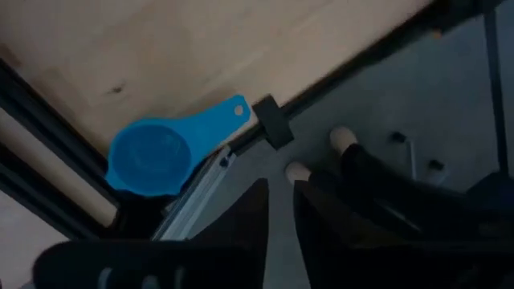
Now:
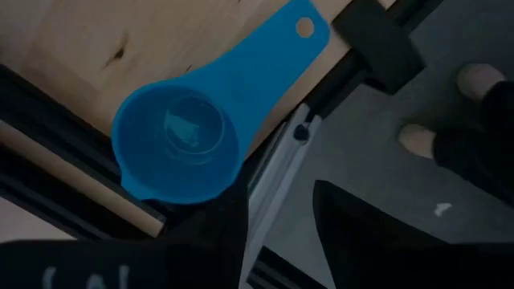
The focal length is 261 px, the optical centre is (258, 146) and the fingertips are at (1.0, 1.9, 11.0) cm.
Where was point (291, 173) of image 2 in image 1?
[215, 185]
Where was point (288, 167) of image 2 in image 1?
[214, 181]
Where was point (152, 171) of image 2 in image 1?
[128, 172]
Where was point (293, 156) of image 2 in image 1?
[218, 175]
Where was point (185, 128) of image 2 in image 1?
[156, 149]
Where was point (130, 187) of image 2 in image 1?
[112, 180]
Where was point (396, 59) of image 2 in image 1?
[280, 132]
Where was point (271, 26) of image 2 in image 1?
[222, 106]
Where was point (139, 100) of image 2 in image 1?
[139, 128]
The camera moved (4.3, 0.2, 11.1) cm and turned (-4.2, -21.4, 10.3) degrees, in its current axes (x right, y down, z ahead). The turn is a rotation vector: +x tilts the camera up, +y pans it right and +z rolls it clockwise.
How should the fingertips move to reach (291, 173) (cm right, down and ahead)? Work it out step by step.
Same point in image 1: (215, 185)
Lens distortion: small
With the camera's turn undone = (215, 185) rotated by (4.2, 21.4, -10.3) degrees = (319, 164)
Shift in x = 319 - 291 = 28 px
Pixels from centre = 319 - 258 = 61 px
Depth = (focal length · move right - pixels from centre · move ahead) / shift = (261 · 4.3 - 61 · 11.1) / 28 = (1122.3 - 677.1) / 28 = 445.2 / 28 = 15.9 cm
Right of the camera = (x - centre x) · depth / focal length = (291 - 258) · 15.9 / 261 = 2.0 cm
Down from the camera = (y - centre y) · depth / focal length = (173 - 146) · 15.9 / 261 = 1.6 cm
From the fingertips = (right, down, depth) - fingertips = (2.0, 1.6, 15.9) - (1.0, 1.9, 11.0) = (1.0, -0.3, 4.9) cm
Would closing now pinch that exact spot? no
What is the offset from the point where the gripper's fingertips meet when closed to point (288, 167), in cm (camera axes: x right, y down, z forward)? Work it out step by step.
Same point in image 1: (214, 181)
Lens distortion: small
With the camera's turn undone = (214, 181) rotated by (4.2, 21.4, -10.3) degrees = (317, 160)
Shift in x = 317 - 288 = 29 px
Pixels from centre = 317 - 258 = 59 px
Depth = (focal length · move right - pixels from centre · move ahead) / shift = (261 · 4.3 - 59 · 11.1) / 29 = (1122.3 - 654.9) / 29 = 467.4 / 29 = 16.1 cm
Right of the camera = (x - centre x) · depth / focal length = (288 - 258) · 16.1 / 261 = 1.9 cm
Down from the camera = (y - centre y) · depth / focal length = (167 - 146) · 16.1 / 261 = 1.3 cm
From the fingertips = (right, down, depth) - fingertips = (1.9, 1.3, 16.1) - (1.0, 1.9, 11.0) = (0.9, -0.6, 5.1) cm
Would closing now pinch that exact spot? no
